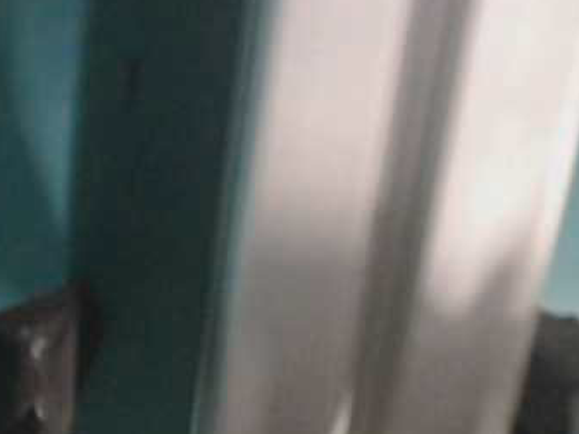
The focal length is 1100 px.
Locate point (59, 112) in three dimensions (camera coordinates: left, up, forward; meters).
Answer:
(0.031, 0.014, 0.146)

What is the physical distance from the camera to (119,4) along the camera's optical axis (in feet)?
0.492

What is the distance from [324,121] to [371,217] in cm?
1.1

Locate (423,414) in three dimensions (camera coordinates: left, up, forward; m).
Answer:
(-0.014, -0.021, 0.118)

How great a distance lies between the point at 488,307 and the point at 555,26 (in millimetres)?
30

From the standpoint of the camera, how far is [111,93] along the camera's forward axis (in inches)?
6.09

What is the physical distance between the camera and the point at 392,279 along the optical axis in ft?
0.379

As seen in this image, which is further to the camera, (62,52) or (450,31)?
(62,52)

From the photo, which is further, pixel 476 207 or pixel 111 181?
pixel 111 181

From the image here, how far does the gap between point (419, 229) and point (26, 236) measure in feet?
0.185

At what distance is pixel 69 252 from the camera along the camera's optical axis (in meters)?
0.155

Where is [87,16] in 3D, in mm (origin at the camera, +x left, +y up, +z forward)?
(27, 27, 146)

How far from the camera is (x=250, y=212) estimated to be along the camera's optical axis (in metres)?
0.110

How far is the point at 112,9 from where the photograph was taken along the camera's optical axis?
150 millimetres

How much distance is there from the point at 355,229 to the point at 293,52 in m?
0.019

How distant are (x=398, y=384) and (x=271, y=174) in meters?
0.027

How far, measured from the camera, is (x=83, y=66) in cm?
15.2

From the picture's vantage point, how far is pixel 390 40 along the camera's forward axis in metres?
0.109

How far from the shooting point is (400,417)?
4.62 inches
